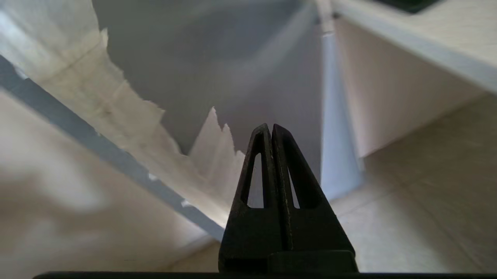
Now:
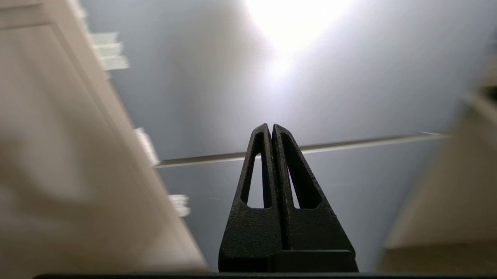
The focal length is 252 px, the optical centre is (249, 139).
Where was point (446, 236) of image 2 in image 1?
[401, 120]
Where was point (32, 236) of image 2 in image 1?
[78, 255]
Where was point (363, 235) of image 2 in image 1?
[319, 143]
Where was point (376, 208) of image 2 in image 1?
[312, 116]
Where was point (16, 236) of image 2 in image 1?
[66, 260]
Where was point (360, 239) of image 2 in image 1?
[320, 148]
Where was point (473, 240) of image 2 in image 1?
[426, 115]
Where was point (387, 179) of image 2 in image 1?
[302, 89]
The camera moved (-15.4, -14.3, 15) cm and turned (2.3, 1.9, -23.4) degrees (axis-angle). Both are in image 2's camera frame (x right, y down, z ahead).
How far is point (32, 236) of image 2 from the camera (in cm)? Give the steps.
Match in image 1: (78, 255)
Lens distortion: small
Without the rotation = (78, 255) rotated by (-2.3, -1.9, 23.4) degrees = (27, 187)
Parallax in y = 187 - 236 = -49 px
Pixels from centre = 187 - 139 = 48 px
Depth = (focal length * move down - pixels from centre * move ahead) / parallax = (252 * (-14.3) - 48 * 15) / (-49) = (-3603.6 - 720) / (-49) = -4323.6 / (-49) = 88.2 cm
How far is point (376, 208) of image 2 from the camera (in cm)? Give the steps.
Match in image 1: (312, 116)
Lens distortion: small
Without the rotation = (312, 116) rotated by (-2.3, -1.9, 23.4) degrees = (305, 151)
Parallax in x = 305 - 376 = -71 px
Pixels from centre = 305 - 249 = 56 px
Depth = (focal length * move right - pixels from centre * move ahead) / parallax = (252 * (-15.4) - 56 * 15) / (-71) = (-3880.8 - 840) / (-71) = -4720.8 / (-71) = 66.5 cm
